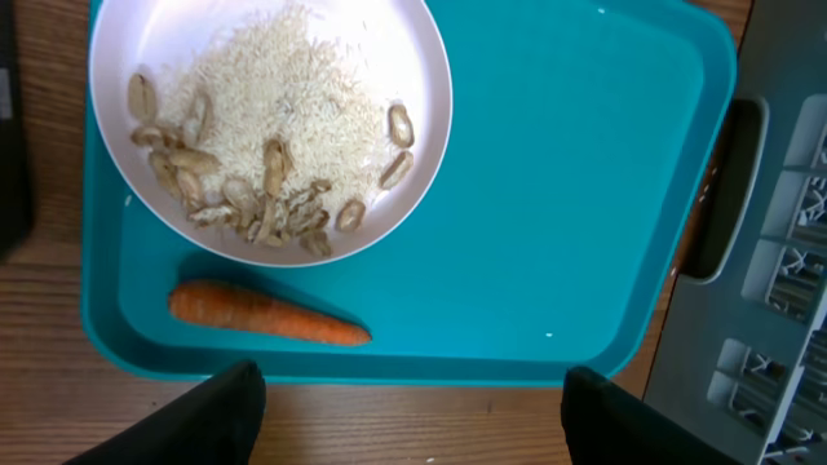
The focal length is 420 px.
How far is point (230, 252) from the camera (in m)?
0.238
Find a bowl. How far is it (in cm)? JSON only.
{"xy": [150, 32], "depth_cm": 21.0}
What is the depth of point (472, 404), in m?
0.353
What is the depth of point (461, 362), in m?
0.334
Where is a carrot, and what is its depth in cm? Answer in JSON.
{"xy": [213, 304], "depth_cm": 23.9}
